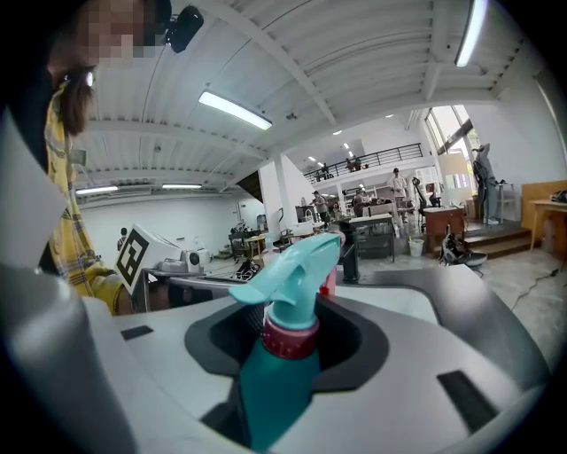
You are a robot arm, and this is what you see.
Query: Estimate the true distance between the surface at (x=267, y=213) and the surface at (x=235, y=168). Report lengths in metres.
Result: Approx. 1.850 metres.
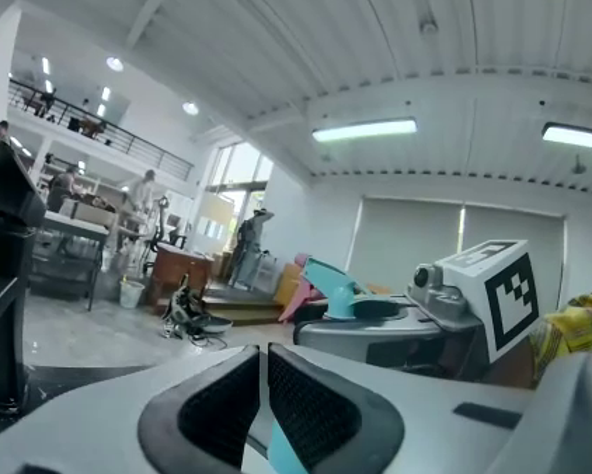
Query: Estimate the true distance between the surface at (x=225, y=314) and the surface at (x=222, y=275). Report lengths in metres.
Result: Approx. 1.570 metres.
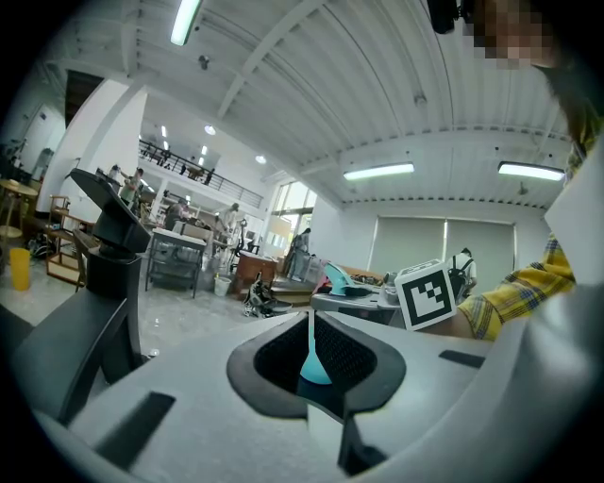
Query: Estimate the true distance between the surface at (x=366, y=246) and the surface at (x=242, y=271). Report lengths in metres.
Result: Approx. 3.184 metres.
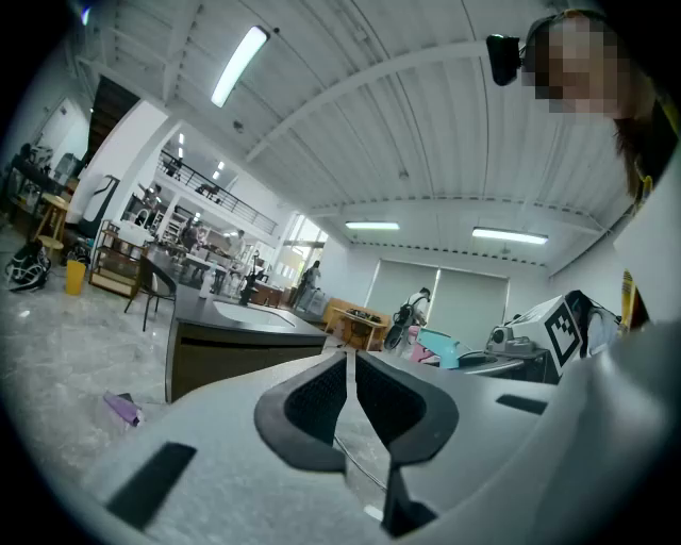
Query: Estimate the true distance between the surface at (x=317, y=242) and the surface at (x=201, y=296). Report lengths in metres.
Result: Approx. 5.559 metres.
